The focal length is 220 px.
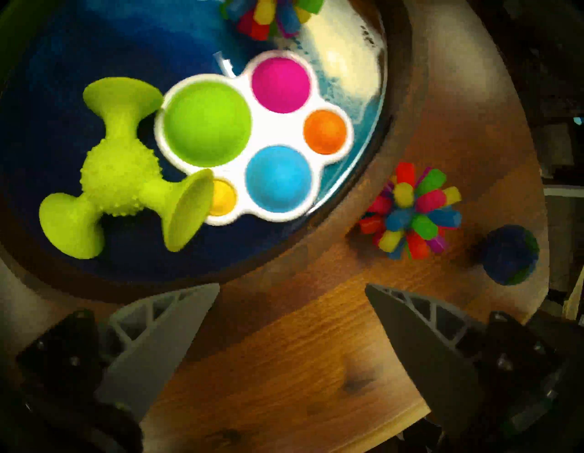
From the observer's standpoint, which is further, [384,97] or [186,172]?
[384,97]

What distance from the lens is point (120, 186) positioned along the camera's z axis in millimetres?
106

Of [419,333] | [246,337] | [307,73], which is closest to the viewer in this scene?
[419,333]

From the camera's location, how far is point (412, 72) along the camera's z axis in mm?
141

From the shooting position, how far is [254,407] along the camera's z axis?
7.93 inches

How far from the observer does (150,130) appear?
144 mm

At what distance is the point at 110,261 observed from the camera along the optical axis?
0.153 metres

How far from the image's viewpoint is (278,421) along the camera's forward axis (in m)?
0.209

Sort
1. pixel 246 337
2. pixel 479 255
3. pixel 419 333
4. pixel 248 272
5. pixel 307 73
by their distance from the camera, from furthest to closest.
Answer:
pixel 479 255, pixel 246 337, pixel 307 73, pixel 248 272, pixel 419 333

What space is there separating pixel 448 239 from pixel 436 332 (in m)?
0.199

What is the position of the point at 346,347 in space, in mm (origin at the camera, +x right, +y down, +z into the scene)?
(55, 119, 211)

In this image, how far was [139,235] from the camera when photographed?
155mm

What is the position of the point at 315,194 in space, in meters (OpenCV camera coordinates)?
(0.019, -0.025, 0.167)

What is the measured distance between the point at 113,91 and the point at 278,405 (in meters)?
0.291

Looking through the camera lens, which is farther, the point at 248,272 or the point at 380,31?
the point at 380,31

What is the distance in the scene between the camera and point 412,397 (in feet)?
0.789

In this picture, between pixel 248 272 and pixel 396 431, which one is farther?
pixel 396 431

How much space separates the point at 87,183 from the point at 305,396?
257 millimetres

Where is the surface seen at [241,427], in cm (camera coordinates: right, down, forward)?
(-5.3, 21.1, 20.2)

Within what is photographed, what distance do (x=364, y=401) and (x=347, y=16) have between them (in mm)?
388

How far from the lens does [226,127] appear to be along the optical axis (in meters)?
0.139

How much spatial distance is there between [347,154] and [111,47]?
21.1 cm

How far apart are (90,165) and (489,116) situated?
374 mm
